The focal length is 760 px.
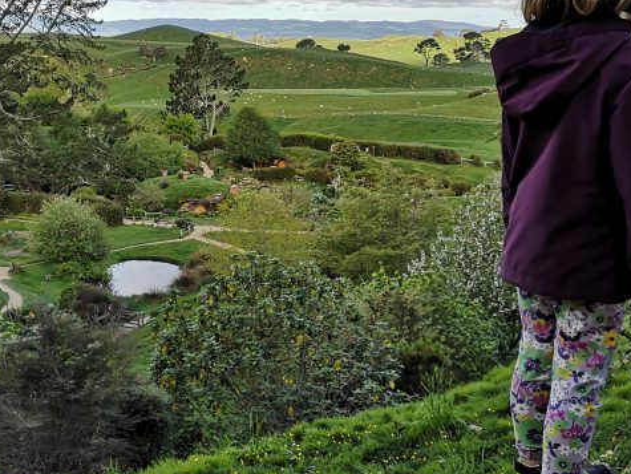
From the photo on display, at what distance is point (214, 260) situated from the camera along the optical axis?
95.1 ft

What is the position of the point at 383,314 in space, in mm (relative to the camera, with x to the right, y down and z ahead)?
(1019, 1194, 12791)

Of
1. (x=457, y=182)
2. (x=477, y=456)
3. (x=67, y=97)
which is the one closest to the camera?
(x=477, y=456)

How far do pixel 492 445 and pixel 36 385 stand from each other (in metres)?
5.65

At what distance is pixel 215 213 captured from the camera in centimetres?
3909

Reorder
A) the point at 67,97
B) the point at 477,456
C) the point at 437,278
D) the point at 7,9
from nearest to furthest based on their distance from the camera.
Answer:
the point at 477,456 < the point at 437,278 < the point at 7,9 < the point at 67,97

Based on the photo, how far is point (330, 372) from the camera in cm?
929

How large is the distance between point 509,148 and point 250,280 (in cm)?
704

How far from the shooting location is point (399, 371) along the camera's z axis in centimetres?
1017

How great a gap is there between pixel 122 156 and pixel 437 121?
3929 centimetres

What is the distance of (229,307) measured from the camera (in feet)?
31.1

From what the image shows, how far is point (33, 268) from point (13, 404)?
1911 centimetres

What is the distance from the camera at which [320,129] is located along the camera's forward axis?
2847 inches

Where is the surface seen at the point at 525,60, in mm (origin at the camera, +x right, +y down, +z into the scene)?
(714, -620, 2744)

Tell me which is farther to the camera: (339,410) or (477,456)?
(339,410)

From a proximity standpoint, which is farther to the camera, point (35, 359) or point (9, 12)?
point (9, 12)

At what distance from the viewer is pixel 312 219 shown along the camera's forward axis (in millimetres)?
31079

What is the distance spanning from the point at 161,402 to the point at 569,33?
8.74 m

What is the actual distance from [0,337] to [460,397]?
8539 mm

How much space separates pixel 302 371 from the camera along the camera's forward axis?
368 inches

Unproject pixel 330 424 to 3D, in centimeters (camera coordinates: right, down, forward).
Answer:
(10, 178, 771)

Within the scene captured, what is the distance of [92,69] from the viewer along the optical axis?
3523 centimetres

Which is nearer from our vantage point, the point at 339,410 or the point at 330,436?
the point at 330,436
